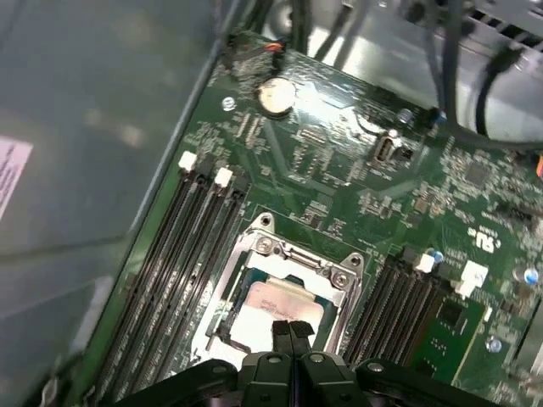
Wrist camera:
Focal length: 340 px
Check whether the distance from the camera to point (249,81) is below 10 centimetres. no
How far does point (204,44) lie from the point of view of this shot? 17.2 centimetres
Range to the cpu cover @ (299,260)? 18.6 centimetres
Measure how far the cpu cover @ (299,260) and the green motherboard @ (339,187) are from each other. 4.7 centimetres
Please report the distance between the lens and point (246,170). 19.1 centimetres
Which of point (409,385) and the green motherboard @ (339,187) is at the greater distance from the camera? the green motherboard @ (339,187)
